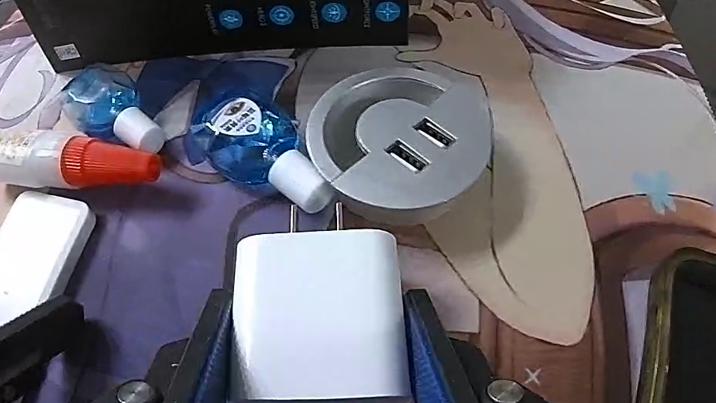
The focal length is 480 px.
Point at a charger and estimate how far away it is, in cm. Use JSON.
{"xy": [320, 317], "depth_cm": 10.5}
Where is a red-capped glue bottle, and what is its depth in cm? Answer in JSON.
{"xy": [72, 156], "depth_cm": 15.1}
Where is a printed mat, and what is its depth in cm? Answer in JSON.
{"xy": [568, 153], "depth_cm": 15.5}
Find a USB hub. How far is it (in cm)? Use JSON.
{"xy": [397, 145], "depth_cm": 14.3}
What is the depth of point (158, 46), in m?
0.199
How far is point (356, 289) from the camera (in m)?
0.108
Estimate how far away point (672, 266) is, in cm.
11.4
